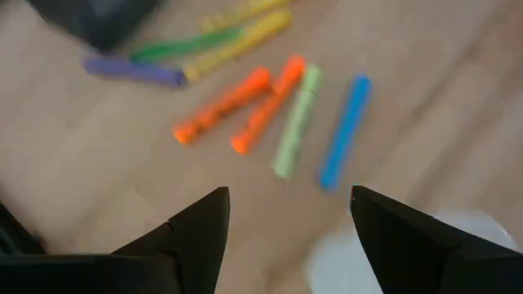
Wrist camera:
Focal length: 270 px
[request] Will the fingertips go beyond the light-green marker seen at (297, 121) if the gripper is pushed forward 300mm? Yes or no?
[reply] Yes
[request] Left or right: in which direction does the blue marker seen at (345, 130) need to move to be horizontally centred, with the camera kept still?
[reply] left
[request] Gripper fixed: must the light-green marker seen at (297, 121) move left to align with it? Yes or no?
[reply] Yes
